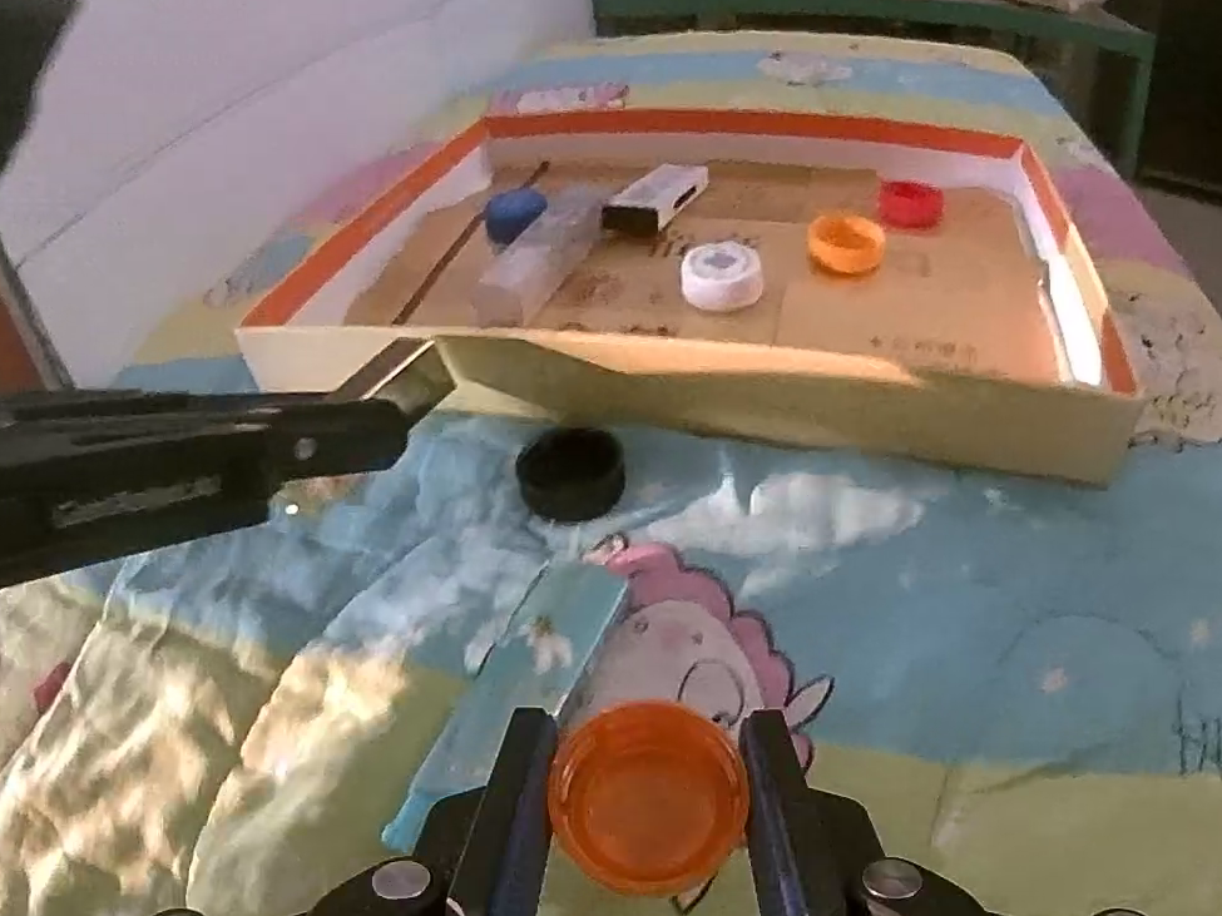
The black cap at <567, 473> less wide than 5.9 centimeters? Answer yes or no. Yes.
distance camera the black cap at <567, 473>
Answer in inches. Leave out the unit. 8.4
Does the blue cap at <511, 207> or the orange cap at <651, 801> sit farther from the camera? blue cap
